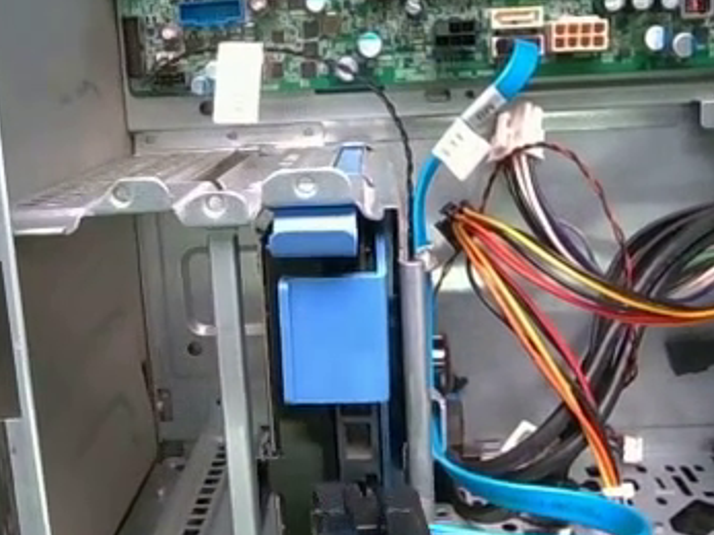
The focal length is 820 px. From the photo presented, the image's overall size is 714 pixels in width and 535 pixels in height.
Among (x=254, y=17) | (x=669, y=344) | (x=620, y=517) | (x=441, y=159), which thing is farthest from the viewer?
(x=669, y=344)

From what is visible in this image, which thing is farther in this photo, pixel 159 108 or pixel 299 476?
pixel 159 108

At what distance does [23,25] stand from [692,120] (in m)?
0.231

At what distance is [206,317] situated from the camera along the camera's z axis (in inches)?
12.90

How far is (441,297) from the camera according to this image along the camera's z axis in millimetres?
322

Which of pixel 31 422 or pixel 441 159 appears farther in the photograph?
pixel 441 159

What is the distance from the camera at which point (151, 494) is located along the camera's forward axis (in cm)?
30.1

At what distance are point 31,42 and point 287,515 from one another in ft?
0.478

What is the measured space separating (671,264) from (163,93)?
185mm

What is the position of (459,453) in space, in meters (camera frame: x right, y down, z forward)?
(0.037, 0.067, 0.302)

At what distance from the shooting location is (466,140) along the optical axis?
24.4 centimetres

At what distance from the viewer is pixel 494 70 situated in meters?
0.289

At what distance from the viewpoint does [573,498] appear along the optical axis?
218mm

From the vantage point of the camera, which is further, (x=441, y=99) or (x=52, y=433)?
(x=441, y=99)

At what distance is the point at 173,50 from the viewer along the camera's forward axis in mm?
283

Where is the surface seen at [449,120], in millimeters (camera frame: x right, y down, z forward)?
(34, -55, 301)

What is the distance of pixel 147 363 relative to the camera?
0.324m

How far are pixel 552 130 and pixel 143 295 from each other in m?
0.170

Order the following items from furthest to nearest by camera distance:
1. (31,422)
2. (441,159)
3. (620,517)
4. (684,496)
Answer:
(684,496)
(441,159)
(620,517)
(31,422)

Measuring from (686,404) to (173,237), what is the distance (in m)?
0.214

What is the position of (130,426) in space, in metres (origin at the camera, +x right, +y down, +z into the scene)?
(-0.081, 0.057, 0.291)

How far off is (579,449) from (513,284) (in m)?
0.055

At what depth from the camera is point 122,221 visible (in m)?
0.299
